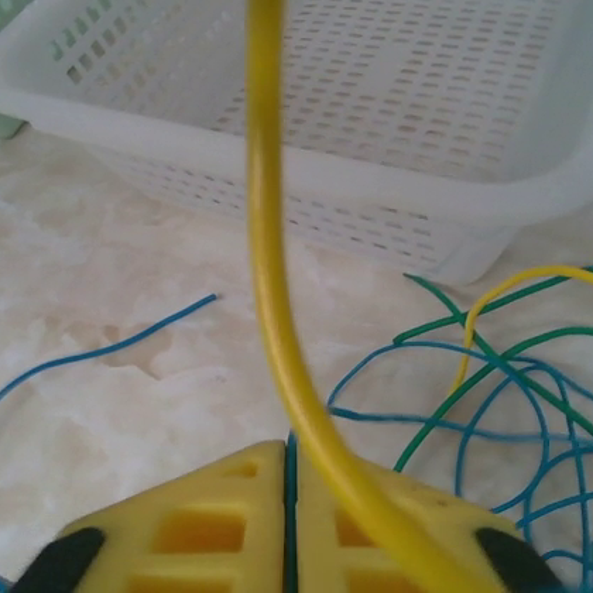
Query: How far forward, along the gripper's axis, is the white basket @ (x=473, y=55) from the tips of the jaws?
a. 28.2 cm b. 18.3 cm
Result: a
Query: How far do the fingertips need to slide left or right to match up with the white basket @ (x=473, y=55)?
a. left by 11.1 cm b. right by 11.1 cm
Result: b
